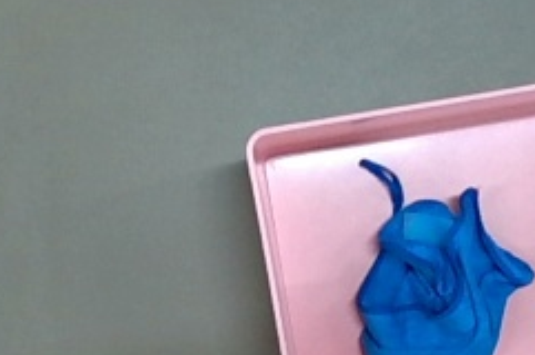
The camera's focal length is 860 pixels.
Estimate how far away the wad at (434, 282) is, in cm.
64.0
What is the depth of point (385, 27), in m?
0.632
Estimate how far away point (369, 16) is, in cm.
63.1
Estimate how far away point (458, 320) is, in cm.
62.1
